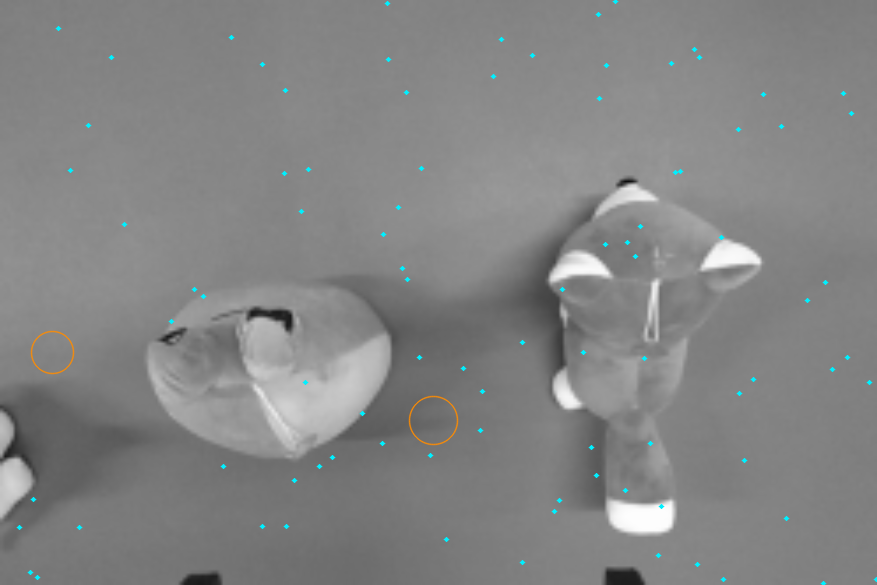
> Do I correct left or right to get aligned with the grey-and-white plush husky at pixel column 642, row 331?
From what I can see, right.
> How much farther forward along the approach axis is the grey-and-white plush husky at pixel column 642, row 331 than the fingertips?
The grey-and-white plush husky at pixel column 642, row 331: 296 millimeters.
